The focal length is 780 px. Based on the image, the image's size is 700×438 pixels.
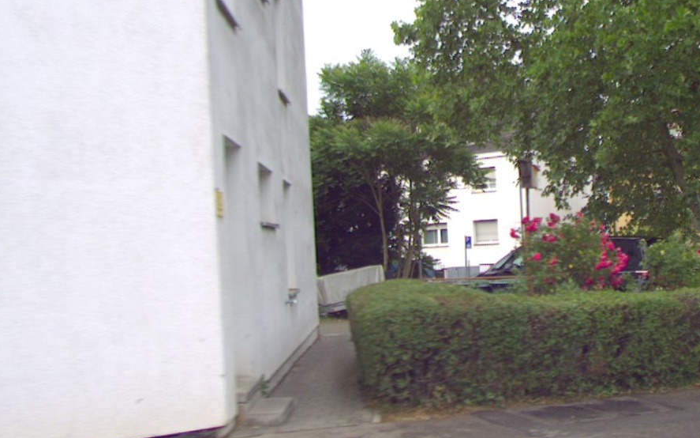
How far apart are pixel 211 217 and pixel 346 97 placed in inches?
867

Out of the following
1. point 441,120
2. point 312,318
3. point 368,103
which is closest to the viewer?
point 312,318

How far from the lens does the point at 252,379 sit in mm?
7445

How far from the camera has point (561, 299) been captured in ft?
25.3

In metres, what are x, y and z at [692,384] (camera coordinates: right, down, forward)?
(3.84, 1.78, 8.41)

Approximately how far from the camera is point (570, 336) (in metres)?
7.65

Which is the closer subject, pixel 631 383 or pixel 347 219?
pixel 631 383

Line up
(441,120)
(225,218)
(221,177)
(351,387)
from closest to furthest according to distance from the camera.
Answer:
(225,218) < (221,177) < (351,387) < (441,120)

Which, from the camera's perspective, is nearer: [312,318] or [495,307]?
[495,307]

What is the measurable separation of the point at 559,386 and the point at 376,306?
2190mm

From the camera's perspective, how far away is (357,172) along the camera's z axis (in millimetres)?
30480

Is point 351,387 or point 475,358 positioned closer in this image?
point 475,358

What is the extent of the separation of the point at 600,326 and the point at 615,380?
0.72 metres

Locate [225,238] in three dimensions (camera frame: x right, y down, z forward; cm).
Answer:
(-121, 18, 783)

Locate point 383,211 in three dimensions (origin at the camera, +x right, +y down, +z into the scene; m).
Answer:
(1.21, -0.25, 28.40)

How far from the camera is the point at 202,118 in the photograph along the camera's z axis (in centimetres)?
654

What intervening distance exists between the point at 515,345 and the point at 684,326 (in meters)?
2.28

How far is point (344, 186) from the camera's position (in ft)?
94.8

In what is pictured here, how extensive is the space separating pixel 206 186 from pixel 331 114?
22.5 metres

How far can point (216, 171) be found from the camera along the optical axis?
258 inches

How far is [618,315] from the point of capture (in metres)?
7.83

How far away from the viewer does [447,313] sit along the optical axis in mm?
7163

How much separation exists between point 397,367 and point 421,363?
13.3 inches
